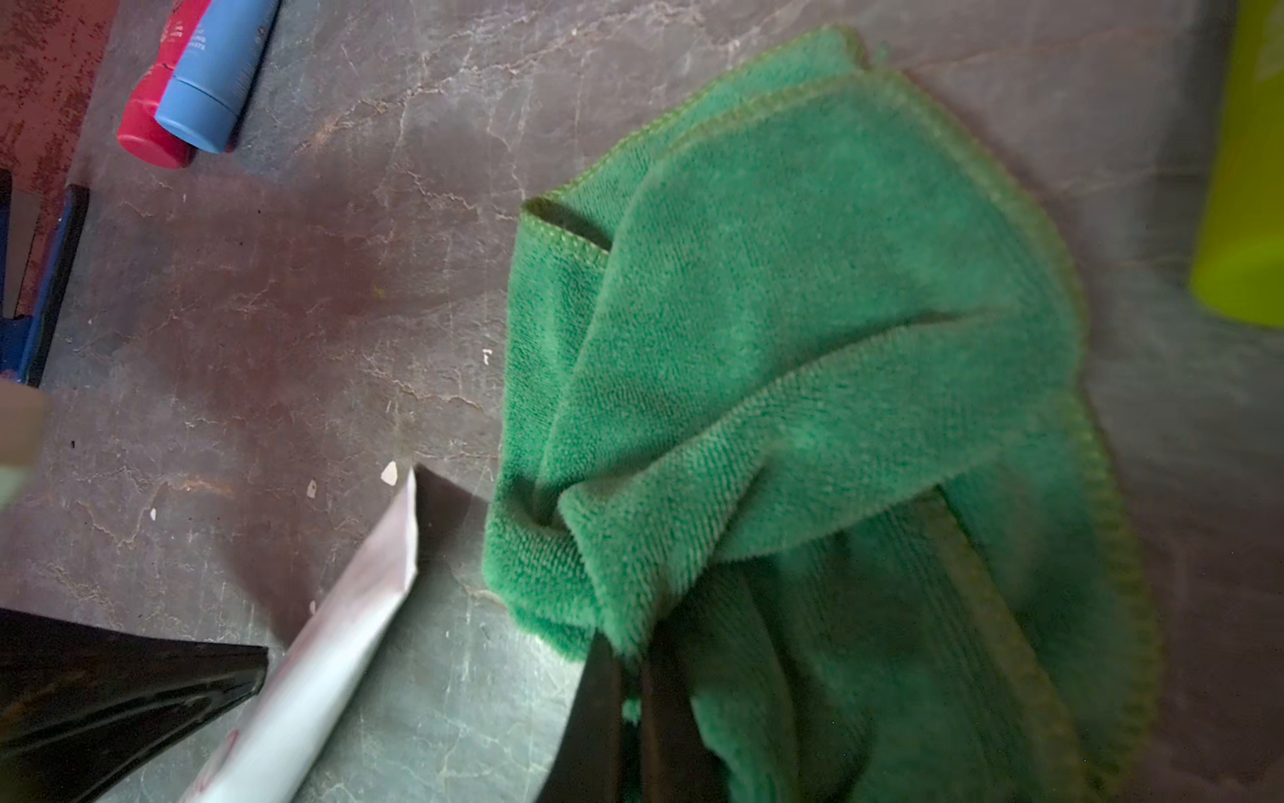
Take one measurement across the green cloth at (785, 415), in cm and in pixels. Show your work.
True size: about 13.6 cm
Edge pixels: (505, 415), (1093, 415)
Apparent size = 1093 - 505 = 588 px
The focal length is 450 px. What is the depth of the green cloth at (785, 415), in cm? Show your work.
Distance from the camera = focal length * true size / apparent size = 450 * 13.6 / 588 = 10.4 cm
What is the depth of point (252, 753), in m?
0.14
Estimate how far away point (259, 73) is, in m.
0.26
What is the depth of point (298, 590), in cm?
18.5
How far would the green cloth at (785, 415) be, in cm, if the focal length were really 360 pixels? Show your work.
Distance from the camera = focal length * true size / apparent size = 360 * 13.6 / 588 = 8.3 cm
